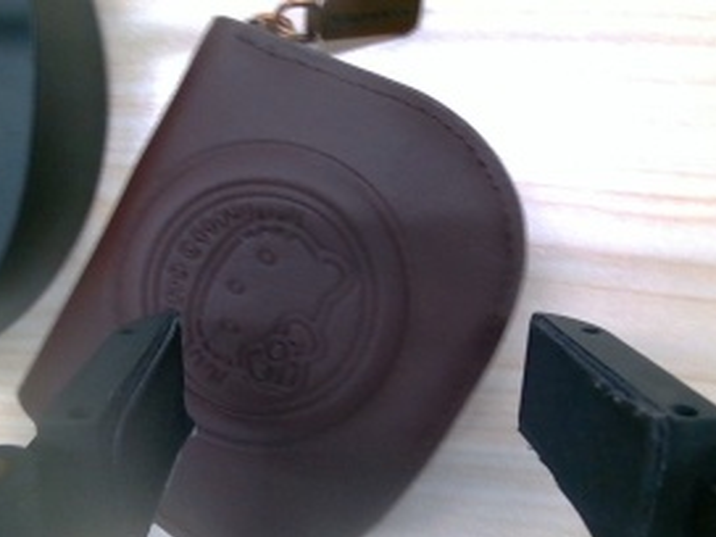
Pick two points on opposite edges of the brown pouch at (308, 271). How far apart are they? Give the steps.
Real span ≈ 10.6 cm
Endpoints: (173, 533), (403, 88)
Span in pixels = √((403 − 173)² + (533 − 88)²) = 501 px
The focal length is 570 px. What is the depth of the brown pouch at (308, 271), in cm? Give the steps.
Distance from the camera = focal length × real span ÷ span in pixels = 570 × 10.6 ÷ 501 = 12.1 cm
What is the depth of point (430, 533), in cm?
15.0
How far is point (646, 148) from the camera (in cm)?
13.0
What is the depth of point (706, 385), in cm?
13.7
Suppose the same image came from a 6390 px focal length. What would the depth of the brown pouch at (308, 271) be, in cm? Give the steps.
Distance from the camera = focal length × real span ÷ span in pixels = 6390 × 10.6 ÷ 501 = 135.2 cm
